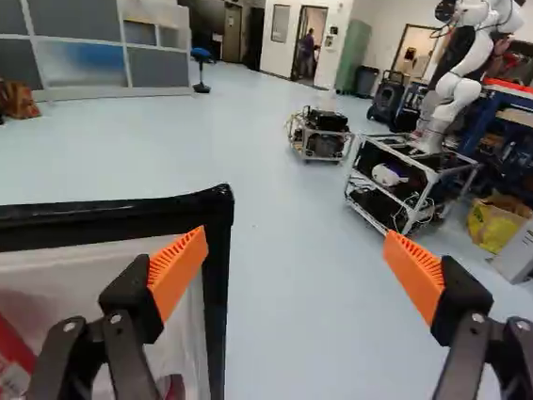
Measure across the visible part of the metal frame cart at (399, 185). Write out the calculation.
Actual size ≈ 73.4 cm
Endpoints: (352, 167), (451, 205)
Size in pixels = √((451 - 352)² + (205 - 167)²) = 106 px
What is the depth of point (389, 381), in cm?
77.7
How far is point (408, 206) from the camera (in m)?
1.322
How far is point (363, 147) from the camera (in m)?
1.570
